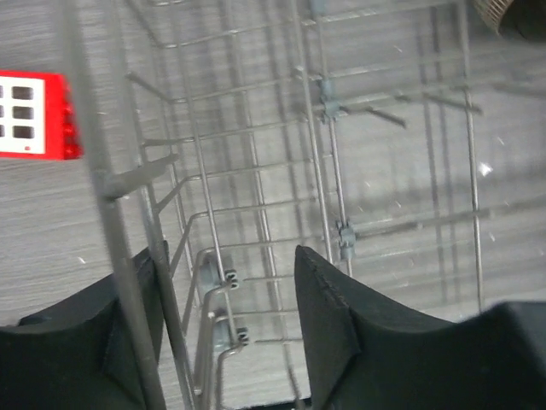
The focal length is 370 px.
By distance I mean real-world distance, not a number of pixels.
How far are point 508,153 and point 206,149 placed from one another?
266 mm

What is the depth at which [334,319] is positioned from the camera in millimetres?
90

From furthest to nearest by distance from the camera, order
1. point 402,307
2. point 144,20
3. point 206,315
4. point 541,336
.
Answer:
point 206,315 > point 144,20 > point 402,307 > point 541,336

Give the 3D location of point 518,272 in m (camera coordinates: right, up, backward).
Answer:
(0.227, -0.063, -0.361)

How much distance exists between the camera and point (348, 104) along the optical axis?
0.319m

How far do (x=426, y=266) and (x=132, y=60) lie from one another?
0.313 m

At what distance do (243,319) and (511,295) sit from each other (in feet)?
0.830

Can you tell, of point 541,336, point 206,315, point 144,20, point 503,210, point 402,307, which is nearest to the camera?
point 541,336

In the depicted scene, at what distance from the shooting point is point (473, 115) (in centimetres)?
33.3

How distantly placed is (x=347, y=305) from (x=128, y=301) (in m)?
0.052

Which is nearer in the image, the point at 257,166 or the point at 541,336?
the point at 541,336

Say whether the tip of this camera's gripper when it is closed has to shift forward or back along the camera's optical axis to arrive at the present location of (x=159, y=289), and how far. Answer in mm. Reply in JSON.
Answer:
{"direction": "back", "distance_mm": 31}

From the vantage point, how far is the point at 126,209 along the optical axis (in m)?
0.308

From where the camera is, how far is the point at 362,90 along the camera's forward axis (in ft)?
1.044

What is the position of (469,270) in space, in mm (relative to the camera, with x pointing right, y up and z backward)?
(180, -60, -355)

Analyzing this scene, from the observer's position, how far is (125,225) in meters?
0.309

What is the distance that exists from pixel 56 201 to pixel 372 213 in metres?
0.275

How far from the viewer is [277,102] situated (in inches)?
12.25

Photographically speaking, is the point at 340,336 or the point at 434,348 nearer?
the point at 434,348

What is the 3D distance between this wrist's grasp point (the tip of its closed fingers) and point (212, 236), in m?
0.176

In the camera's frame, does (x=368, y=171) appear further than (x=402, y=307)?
Yes

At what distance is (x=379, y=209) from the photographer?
0.336 meters

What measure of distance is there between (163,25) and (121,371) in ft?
0.931

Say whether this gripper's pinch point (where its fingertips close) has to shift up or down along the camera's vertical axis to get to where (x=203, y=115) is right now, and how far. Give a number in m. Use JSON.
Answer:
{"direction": "up", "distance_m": 0.093}

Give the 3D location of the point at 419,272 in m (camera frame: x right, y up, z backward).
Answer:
(0.133, -0.061, -0.349)

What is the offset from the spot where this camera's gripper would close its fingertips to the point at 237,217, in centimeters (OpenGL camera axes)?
(-1.6, 0.8, -17.2)

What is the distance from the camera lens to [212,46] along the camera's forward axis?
0.977 ft
